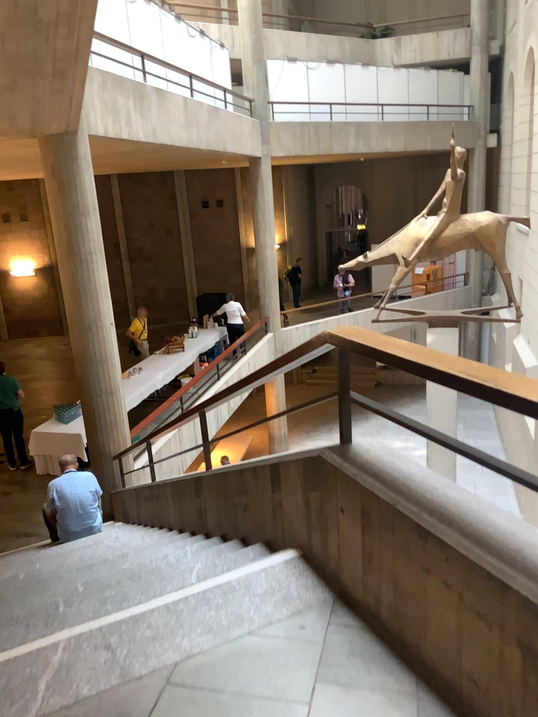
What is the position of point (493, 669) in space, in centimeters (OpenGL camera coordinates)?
(56, -79, -148)

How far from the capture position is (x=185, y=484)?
12.9ft

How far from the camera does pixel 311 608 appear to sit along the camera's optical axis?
2113mm

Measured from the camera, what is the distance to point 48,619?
2.53 meters

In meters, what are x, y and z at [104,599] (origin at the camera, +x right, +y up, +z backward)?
(-0.72, -1.09, -2.61)

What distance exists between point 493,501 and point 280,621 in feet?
2.76

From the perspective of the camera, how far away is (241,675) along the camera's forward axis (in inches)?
72.6

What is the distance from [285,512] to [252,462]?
347 mm

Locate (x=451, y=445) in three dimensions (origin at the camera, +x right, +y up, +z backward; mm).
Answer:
(515, -266, -1672)

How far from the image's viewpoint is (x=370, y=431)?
7.46ft

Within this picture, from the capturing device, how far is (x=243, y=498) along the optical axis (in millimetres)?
3045

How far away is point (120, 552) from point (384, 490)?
255 centimetres

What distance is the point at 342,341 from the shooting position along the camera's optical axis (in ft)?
6.54

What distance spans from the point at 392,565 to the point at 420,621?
17cm

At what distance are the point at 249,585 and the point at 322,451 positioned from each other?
0.58 m

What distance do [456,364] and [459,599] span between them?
62 centimetres

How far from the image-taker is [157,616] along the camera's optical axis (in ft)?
6.98

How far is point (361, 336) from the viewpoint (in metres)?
1.94
